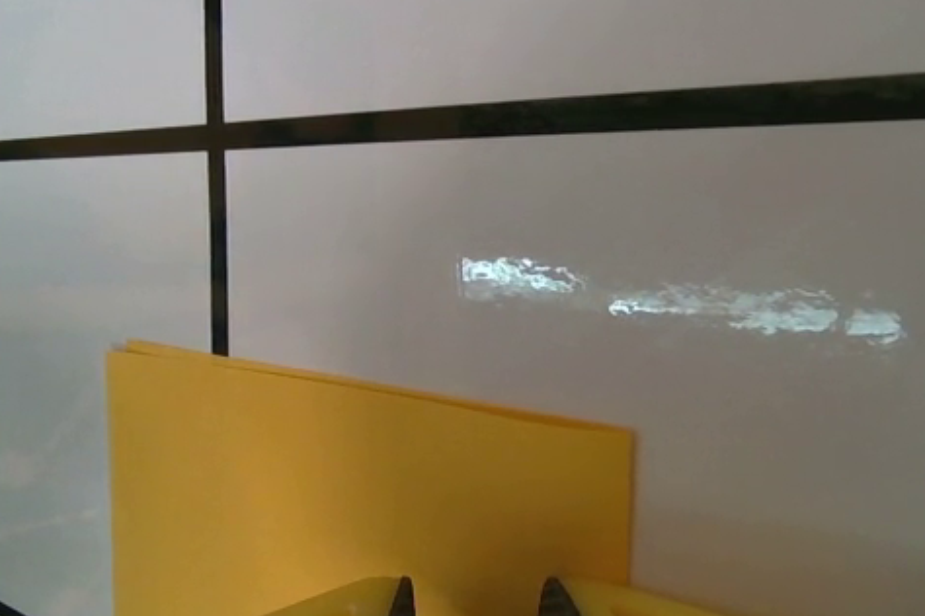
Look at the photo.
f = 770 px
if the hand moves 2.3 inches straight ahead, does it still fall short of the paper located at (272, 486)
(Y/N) N
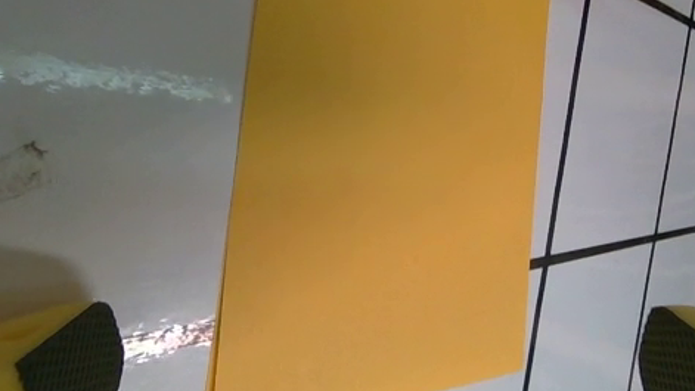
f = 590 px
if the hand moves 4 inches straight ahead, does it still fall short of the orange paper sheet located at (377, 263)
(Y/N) N
